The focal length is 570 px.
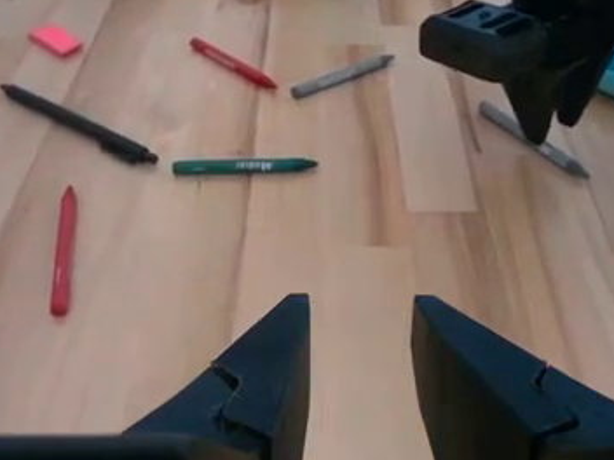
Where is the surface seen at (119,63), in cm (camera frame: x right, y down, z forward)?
(-14.0, -12.5, 42.5)

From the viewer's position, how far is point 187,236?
31.7cm

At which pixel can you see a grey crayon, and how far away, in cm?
(344, 74), 41.2 cm

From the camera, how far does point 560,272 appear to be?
0.300m

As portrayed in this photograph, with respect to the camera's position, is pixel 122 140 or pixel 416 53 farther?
pixel 416 53

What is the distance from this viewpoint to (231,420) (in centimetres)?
6.1

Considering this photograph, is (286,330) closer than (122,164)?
Yes

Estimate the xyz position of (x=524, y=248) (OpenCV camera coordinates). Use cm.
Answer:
(12.0, 1.0, 31.2)

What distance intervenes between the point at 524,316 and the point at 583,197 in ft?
0.328

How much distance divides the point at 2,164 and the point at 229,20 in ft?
0.704

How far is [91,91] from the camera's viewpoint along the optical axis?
0.402 meters

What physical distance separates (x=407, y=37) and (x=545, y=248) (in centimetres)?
22.1

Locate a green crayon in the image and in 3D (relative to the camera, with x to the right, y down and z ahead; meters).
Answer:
(245, 166), at (-0.037, -0.039, 0.346)

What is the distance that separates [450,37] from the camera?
26.5 cm

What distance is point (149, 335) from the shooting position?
276mm

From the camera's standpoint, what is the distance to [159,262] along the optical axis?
305 millimetres

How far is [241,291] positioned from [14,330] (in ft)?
0.364

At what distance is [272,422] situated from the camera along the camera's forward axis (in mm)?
61
